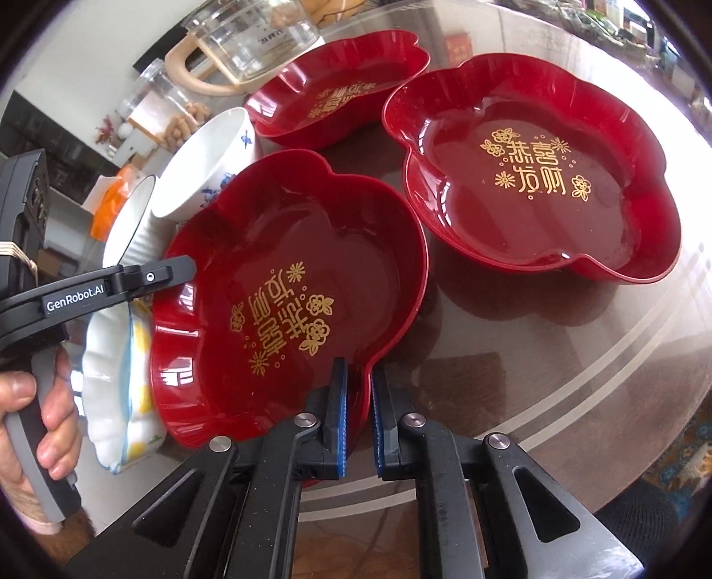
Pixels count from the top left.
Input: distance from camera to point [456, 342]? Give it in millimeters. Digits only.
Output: 121
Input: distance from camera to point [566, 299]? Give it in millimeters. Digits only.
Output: 104
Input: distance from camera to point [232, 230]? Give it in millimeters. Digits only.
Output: 177
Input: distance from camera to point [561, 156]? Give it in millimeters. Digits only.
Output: 117
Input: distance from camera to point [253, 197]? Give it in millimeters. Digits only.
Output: 168
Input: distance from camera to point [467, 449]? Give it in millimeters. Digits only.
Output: 65
